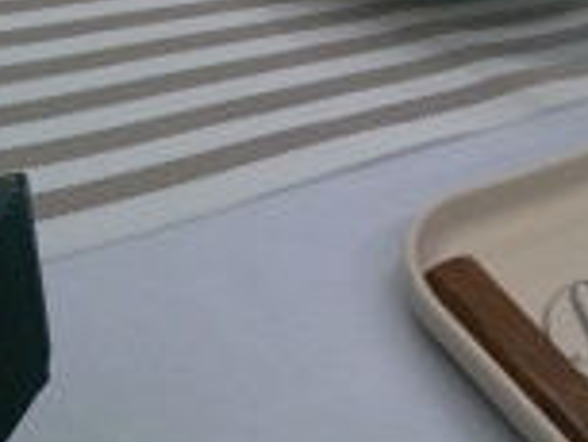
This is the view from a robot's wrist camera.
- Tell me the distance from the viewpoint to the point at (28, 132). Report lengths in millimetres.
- Around 256 mm.
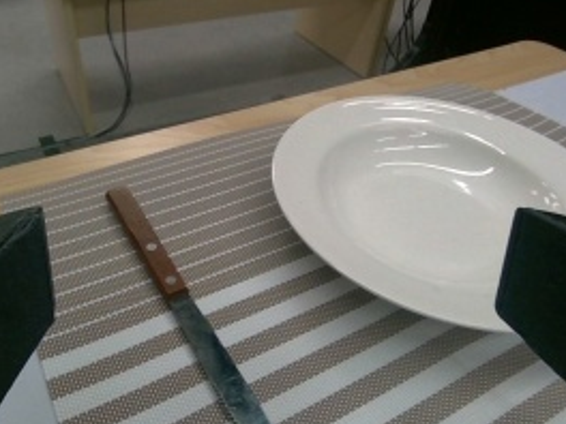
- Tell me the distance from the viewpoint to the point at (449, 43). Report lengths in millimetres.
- Around 1460 mm.
